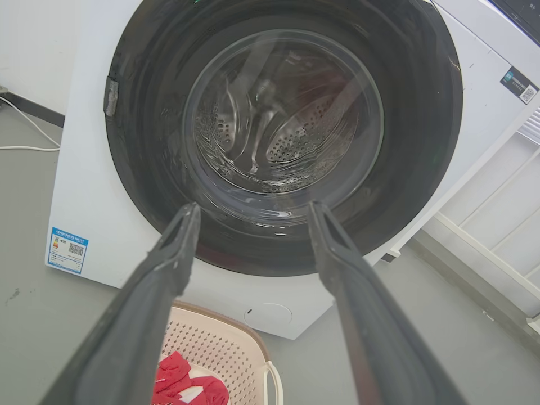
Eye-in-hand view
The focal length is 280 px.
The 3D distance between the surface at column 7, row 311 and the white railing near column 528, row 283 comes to 85.9 inches.
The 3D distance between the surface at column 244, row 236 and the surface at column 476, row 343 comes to 51.3 inches.
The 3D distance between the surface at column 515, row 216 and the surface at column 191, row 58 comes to 76.2 inches.
